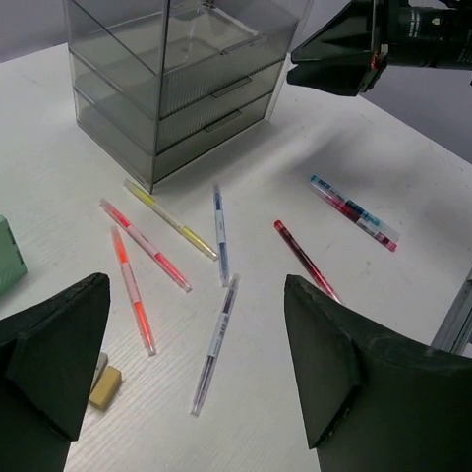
**Question:** For a person standing where the camera is and facing the same way, which hand, right or left, is nearer to the yellow eraser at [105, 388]?
A. left
B. right
**Answer:** A

**Question:** In a re-render with exponential distance fog, which would show weaker contrast, the red pen at [285, 233] or the yellow eraser?
A. the red pen
B. the yellow eraser
**Answer:** A

**Question:** Turning the picture a quarter turn counterclockwise, is the yellow eraser then above or below the red pen at [285, 233]?
A. above
B. below
**Answer:** B

**Question:** Suppose the robot spins its wrist half a turn around the camera's viewing axis. Would the orange pen at [128, 274] then appear right or left of the red pen at [285, 233]?
A. right
B. left
**Answer:** A

**Question:** With image rows numbered from the top starting at zero, is the row number of the yellow eraser smaller than that of the orange pen at [128, 274]?
A. yes
B. no
**Answer:** B

